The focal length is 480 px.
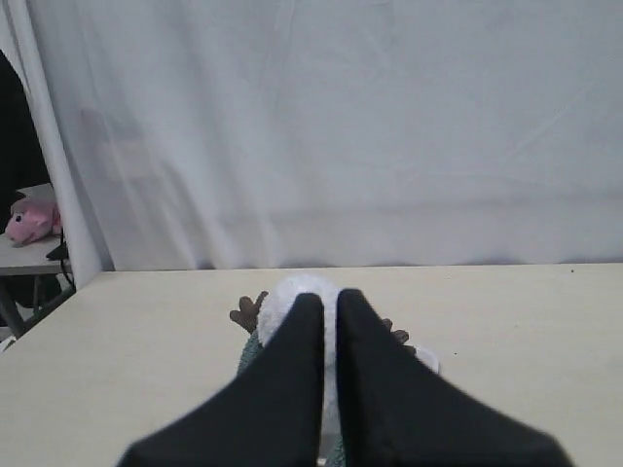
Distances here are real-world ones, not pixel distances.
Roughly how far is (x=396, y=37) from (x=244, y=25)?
241 millimetres

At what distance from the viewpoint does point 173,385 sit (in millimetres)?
695

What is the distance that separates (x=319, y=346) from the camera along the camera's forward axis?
0.306 ft

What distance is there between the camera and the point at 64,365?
79.4 cm

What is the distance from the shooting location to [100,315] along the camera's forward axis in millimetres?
919

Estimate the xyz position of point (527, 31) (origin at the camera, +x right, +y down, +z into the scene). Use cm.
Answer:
(29.6, -25.0, 66.4)

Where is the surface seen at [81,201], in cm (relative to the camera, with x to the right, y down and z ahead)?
(-48.5, -2.6, 102.1)

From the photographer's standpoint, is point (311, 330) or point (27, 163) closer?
point (311, 330)

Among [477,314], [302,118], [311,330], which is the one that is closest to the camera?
[311,330]

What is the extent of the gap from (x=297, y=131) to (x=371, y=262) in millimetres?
279

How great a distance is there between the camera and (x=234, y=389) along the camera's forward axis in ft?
0.240

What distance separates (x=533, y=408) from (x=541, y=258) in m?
0.322

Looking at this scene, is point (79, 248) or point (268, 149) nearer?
point (268, 149)

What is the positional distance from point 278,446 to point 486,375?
0.618 m

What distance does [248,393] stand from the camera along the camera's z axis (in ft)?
0.235

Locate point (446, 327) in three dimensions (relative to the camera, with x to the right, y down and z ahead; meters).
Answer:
(0.197, 0.164, 0.699)

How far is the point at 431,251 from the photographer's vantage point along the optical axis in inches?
33.55

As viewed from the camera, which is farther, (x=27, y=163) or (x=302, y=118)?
(x=27, y=163)

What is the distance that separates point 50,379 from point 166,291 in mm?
254

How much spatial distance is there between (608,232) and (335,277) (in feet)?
1.466

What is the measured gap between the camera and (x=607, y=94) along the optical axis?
67.0 centimetres

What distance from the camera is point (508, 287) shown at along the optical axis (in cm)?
76.1

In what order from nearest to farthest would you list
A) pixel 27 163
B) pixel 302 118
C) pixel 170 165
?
1. pixel 302 118
2. pixel 170 165
3. pixel 27 163
